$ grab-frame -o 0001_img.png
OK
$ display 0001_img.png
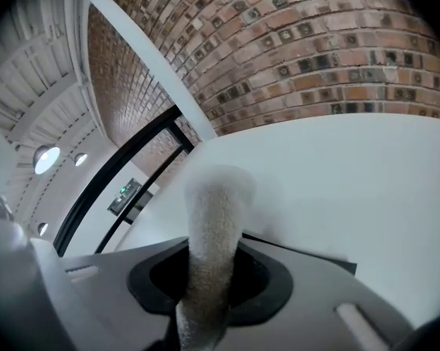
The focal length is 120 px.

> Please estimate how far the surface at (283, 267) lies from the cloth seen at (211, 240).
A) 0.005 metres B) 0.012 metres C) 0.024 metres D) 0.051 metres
D
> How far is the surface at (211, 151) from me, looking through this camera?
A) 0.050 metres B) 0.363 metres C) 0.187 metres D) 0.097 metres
B
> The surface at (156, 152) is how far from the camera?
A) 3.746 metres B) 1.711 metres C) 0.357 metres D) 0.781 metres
B
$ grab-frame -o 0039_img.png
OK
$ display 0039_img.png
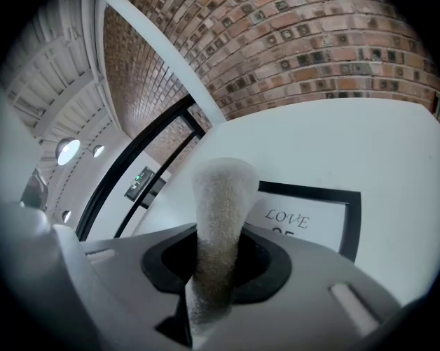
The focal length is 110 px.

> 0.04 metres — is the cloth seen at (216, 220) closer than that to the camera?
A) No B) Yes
A
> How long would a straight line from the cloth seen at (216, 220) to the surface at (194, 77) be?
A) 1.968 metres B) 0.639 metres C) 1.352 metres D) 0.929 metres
B
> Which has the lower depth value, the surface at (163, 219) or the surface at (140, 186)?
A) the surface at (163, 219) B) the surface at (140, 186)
A
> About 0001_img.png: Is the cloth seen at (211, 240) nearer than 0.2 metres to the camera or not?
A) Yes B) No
A
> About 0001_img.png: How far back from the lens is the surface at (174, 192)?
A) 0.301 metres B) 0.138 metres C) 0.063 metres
A
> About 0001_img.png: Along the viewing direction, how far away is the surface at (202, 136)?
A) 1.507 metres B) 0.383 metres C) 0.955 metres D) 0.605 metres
D
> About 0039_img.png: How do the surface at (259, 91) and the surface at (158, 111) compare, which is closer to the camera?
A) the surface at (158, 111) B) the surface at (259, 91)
B
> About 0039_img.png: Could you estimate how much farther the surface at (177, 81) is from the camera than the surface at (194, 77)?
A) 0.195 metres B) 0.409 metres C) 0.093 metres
A
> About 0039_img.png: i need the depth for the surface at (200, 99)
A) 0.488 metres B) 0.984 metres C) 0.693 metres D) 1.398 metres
A
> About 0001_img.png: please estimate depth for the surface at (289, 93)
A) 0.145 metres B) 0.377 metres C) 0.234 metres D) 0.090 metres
B
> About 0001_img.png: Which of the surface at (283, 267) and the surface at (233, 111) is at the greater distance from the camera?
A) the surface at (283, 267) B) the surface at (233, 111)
B
